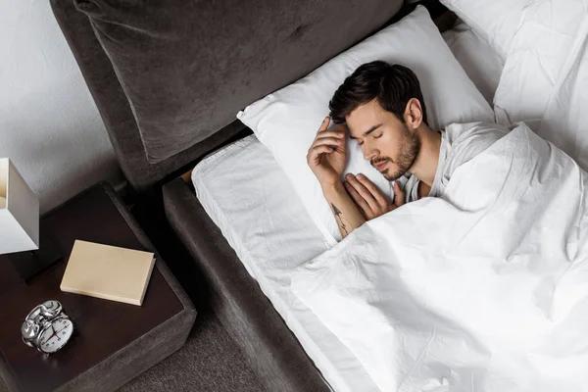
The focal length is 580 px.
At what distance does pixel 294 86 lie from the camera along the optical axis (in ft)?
4.60

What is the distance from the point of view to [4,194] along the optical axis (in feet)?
4.04

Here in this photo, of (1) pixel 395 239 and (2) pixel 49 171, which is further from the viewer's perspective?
(2) pixel 49 171

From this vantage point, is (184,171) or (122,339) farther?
(184,171)

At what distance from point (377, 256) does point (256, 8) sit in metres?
0.57

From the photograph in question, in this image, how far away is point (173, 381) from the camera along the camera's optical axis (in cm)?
161

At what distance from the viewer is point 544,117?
5.07 ft

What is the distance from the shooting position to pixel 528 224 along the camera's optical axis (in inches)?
48.1

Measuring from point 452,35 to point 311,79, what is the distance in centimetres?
61

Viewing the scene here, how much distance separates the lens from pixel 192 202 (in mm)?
1519

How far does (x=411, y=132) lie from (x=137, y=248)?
2.36 feet

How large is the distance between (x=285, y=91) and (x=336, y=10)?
22 centimetres

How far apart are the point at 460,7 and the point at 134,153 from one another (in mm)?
993

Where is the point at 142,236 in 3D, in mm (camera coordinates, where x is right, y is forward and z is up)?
(-375, 1444, -101)

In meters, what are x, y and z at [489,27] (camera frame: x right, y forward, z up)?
(0.55, 1.63, 0.47)

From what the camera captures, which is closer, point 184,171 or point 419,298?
point 419,298

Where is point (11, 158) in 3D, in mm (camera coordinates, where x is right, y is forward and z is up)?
(-697, 1438, 93)

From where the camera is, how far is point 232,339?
167 cm

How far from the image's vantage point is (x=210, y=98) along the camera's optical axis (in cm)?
127

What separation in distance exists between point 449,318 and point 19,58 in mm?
1064

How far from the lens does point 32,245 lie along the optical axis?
4.20ft
